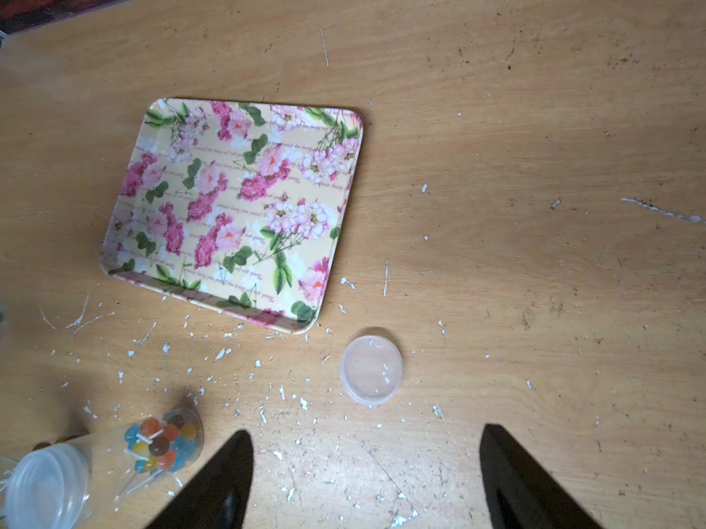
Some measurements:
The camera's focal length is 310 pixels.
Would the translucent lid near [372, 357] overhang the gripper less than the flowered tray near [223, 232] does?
yes

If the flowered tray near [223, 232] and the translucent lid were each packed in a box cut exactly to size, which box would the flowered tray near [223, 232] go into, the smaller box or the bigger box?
the bigger box

